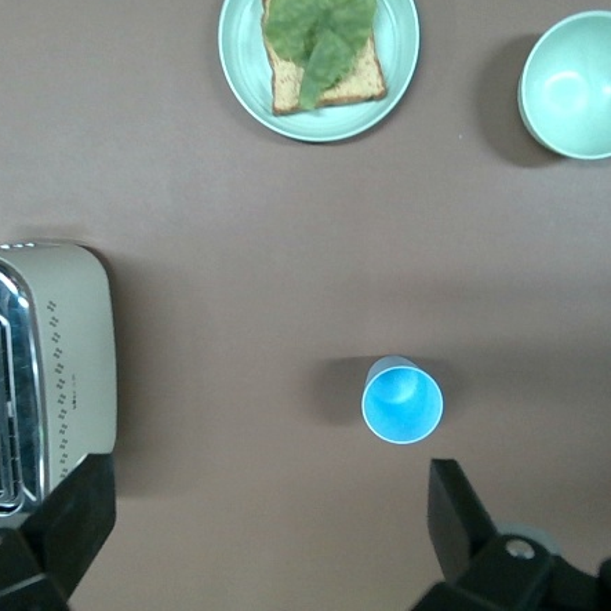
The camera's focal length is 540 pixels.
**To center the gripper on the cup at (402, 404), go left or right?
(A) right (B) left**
(A)

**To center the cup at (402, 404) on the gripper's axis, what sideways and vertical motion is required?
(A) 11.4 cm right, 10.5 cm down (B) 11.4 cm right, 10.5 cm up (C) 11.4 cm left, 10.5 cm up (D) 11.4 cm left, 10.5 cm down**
(A)

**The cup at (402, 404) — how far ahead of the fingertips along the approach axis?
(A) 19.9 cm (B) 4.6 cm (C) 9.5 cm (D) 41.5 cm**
(D)

